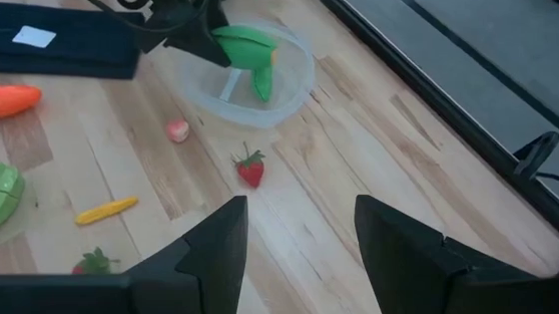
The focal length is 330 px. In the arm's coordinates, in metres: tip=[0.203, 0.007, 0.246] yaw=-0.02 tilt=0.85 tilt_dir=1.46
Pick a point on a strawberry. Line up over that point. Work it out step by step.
Strawberry: pixel (248, 166)
Where the gripper would land: (257, 287)
Offset right in the picture ≈ -0.013 m
Offset up in the picture ≈ 0.134 m
Picture right, in the arm's axes = (cos(yaw), sin(yaw)) = (cos(-0.02), sin(-0.02)) = (1.000, -0.020)
Picture up, in the arm's axes = (-sin(yaw), cos(yaw)) = (0.020, 1.000)
Move = offset right × picture right + offset up × picture up = -0.013 × (1.000, -0.020) + 0.134 × (0.020, 1.000) = (-0.010, 0.134) m
New position = tip + move = (0.203, 0.007) + (-0.010, 0.134) = (0.193, 0.141) m
Length of the move = √((-0.010)² + 0.134²) = 0.134 m
Lined up to begin with (within 0.02 m)? 0.134 ≥ 0.02, so no
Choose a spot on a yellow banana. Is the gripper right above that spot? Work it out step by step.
Yellow banana: pixel (113, 208)
Where the gripper would land: (257, 287)
Offset right in the picture ≈ -0.166 m
Offset up in the picture ≈ 0.082 m
Picture right, in the arm's axes = (cos(yaw), sin(yaw)) = (cos(-0.02), sin(-0.02)) = (1.000, -0.020)
Picture up, in the arm's axes = (-sin(yaw), cos(yaw)) = (0.020, 1.000)
Move = offset right × picture right + offset up × picture up = -0.166 × (1.000, -0.020) + 0.082 × (0.020, 1.000) = (-0.164, 0.085) m
New position = tip + move = (0.203, 0.007) + (-0.164, 0.085) = (0.039, 0.092) m
Length of the move = √((-0.164)² + 0.085²) = 0.185 m
Lined up (within 0.02 m)? 0.185 ≥ 0.02, so no
